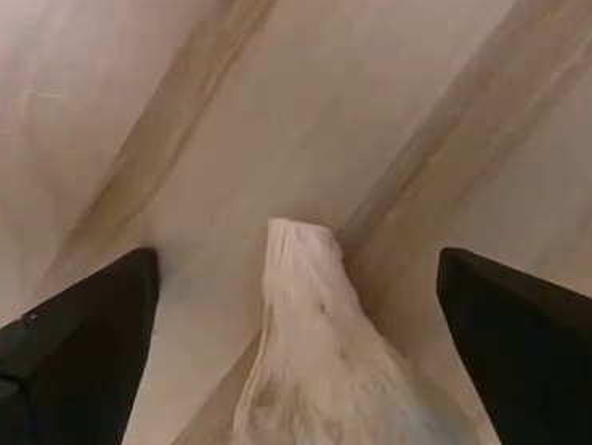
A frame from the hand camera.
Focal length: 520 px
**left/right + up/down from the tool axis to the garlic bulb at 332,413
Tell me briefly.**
0.4 centimeters right and 0.7 centimeters down, roughly.

